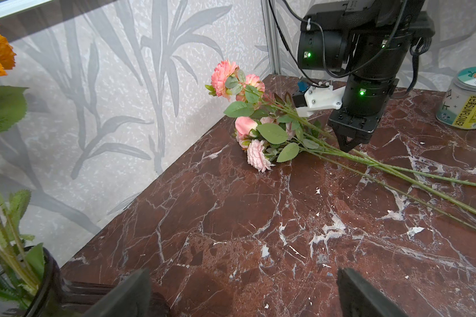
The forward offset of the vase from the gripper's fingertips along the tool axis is 5.5 centimetres.
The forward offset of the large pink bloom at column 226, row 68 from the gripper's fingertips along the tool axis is 39.4 centimetres.
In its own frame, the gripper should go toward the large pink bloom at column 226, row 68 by 3.6 centimetres left and 8.5 centimetres up.
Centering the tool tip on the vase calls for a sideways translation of 18.2 centimetres left.
